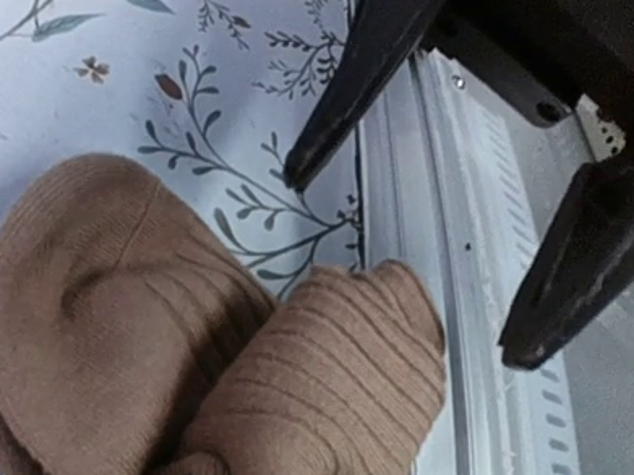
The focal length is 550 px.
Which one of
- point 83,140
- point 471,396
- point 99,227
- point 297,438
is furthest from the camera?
point 471,396

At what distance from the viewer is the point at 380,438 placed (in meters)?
0.099

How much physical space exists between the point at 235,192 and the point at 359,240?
0.159 feet

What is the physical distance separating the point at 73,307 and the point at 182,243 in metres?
0.034

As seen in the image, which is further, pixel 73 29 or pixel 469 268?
pixel 469 268

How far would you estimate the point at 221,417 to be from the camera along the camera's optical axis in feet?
0.296

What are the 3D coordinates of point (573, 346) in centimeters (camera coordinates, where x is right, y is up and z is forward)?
(13.0, -5.4, 25.7)

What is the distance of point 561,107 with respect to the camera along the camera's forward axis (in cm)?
15.1

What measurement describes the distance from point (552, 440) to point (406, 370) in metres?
0.137

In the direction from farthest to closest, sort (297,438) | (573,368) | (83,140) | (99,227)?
(573,368), (83,140), (99,227), (297,438)

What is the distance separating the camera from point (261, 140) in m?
0.180

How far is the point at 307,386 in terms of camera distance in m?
0.094

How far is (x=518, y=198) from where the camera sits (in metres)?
0.293

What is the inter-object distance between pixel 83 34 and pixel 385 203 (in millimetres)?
122

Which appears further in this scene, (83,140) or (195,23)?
(195,23)

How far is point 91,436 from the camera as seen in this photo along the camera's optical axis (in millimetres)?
83

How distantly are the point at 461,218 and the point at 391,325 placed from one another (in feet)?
0.453

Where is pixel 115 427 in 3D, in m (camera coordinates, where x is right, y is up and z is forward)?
(-0.034, -0.033, 0.086)

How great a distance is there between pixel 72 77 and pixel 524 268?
0.215 m

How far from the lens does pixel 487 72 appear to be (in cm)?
15.9

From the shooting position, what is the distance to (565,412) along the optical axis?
0.223 metres

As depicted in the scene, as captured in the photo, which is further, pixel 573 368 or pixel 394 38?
pixel 573 368

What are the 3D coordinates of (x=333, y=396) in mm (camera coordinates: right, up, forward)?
(3, -28, 95)
